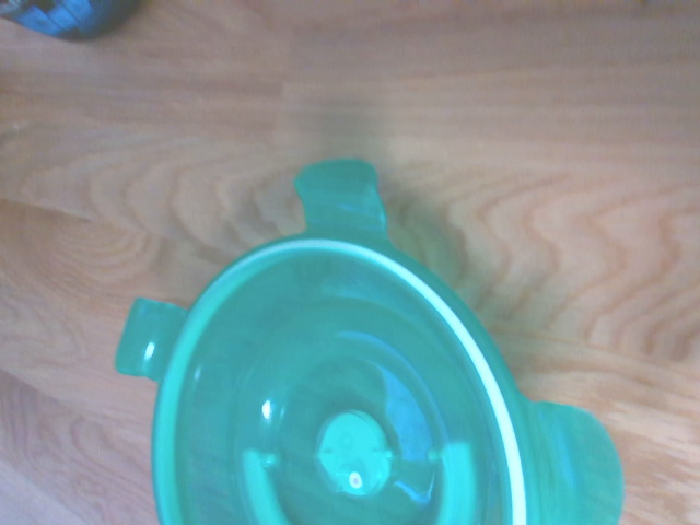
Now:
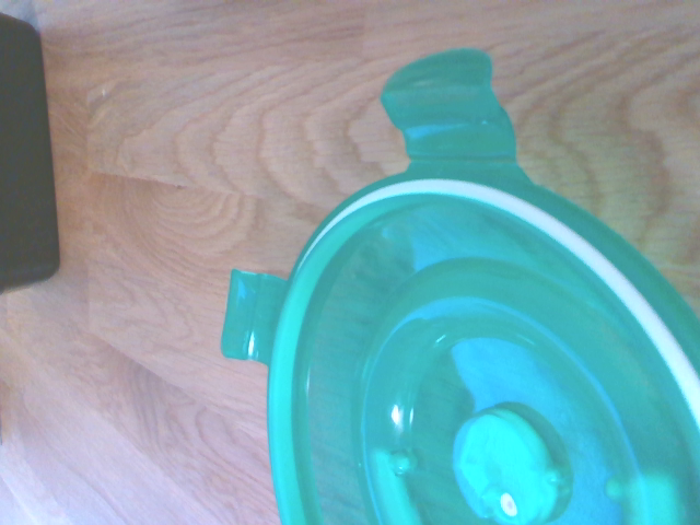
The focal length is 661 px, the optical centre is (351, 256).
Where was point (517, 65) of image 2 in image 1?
[382, 171]
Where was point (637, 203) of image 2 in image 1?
[447, 272]
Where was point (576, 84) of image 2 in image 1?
[418, 191]
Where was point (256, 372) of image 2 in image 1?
[141, 385]
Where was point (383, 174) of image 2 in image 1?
[278, 231]
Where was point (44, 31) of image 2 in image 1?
out of view
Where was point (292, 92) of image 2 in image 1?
[208, 159]
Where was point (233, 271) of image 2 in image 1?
[137, 299]
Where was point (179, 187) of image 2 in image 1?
[86, 220]
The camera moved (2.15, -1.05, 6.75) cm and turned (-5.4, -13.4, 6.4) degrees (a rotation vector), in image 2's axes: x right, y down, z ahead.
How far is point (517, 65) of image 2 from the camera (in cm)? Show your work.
In image 1: (382, 171)
Lens distortion: small
Corrected for the turn = (382, 171) rotated by (5.4, 13.4, -6.4) degrees = (529, 90)
Parallax in y = 90 - 65 = 25 px
Pixels from centre = 90 - 256 = -166 px
Depth = (focal length * move down - pixels from centre * move ahead) / parallax = (661 * (-1.05) - (-166) * 6.75) / 25 = (-694.05 - (-1120.5)) / 25 = 426.45 / 25 = 17.1 cm
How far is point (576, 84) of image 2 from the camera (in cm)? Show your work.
In image 1: (418, 191)
Lens distortion: small
Corrected for the turn = (418, 191) rotated by (5.4, 13.4, -6.4) degrees = (571, 105)
Parallax in y = 105 - 84 = 21 px
Pixels from centre = 105 - 256 = -151 px
Depth = (focal length * move down - pixels from centre * move ahead) / parallax = (661 * (-1.05) - (-151) * 6.75) / 21 = (-694.05 - (-1019.25)) / 21 = 325.2 / 21 = 15.5 cm
